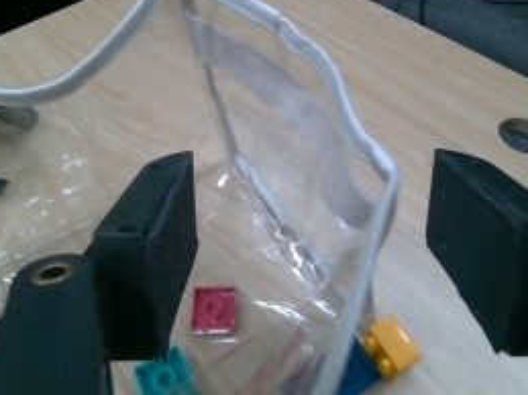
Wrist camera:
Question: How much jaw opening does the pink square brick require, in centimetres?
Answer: 3.0 centimetres

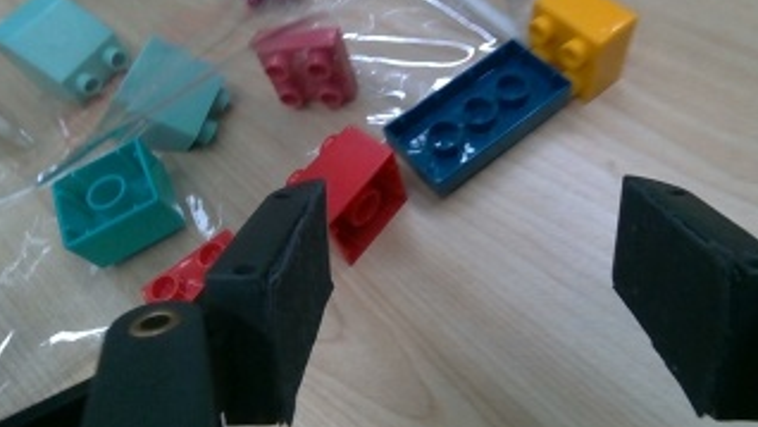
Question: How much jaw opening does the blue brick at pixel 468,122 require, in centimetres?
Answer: 3.2 centimetres

